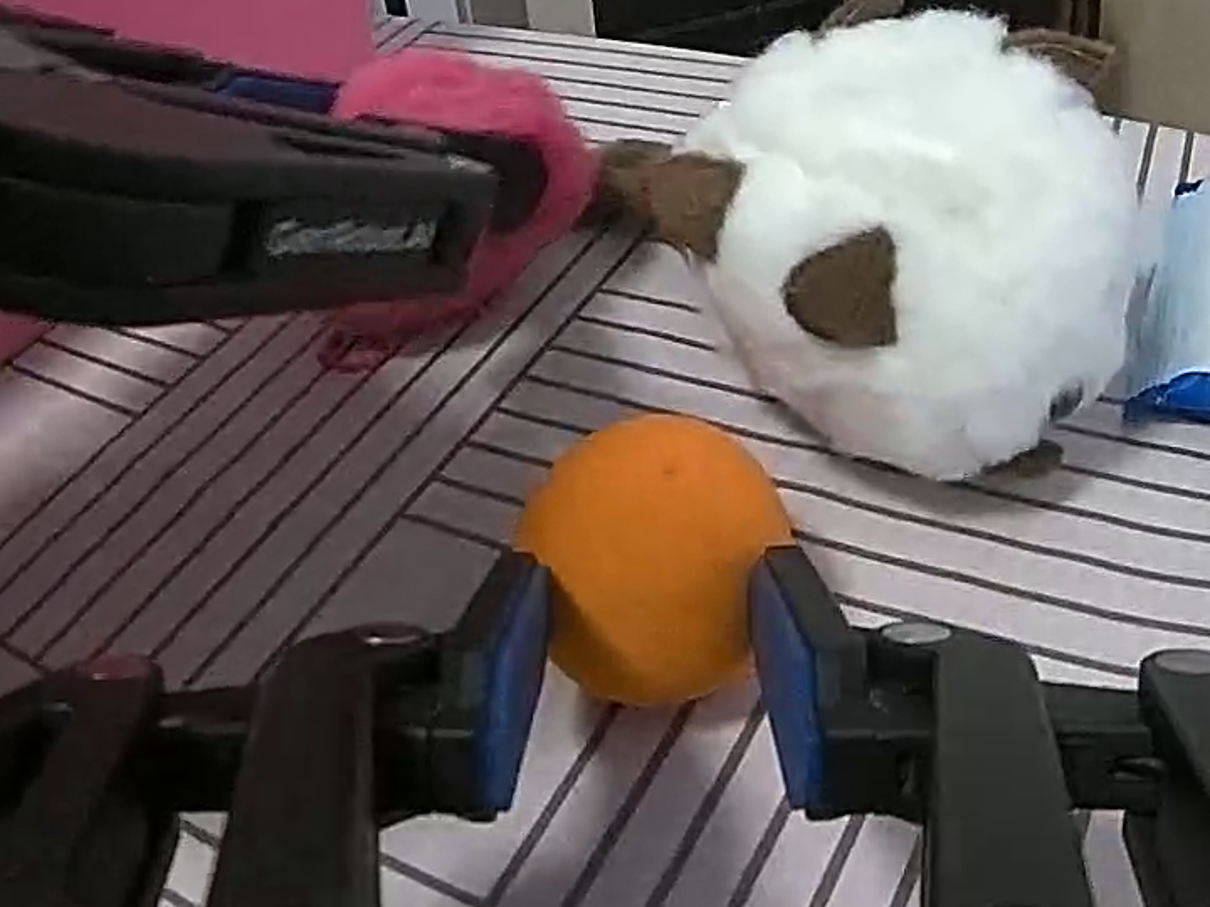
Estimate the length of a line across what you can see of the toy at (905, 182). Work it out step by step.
True size ~ 8.0 cm
Edges: (786, 39), (1086, 399)
Apparent size = sqrt((1086 - 786)**2 + (399 - 39)**2) = 469 px
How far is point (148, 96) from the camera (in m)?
0.154
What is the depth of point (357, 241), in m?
0.151
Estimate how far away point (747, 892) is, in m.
0.155
